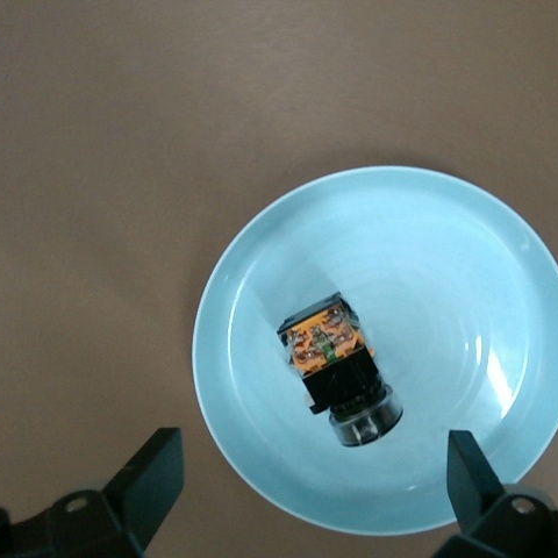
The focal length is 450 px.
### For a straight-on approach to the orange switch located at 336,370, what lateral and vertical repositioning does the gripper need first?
Right 0.3 inches; up 0.8 inches

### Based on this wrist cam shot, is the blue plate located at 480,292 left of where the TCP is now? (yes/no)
No

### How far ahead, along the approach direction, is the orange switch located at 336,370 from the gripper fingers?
Approximately 1.7 inches

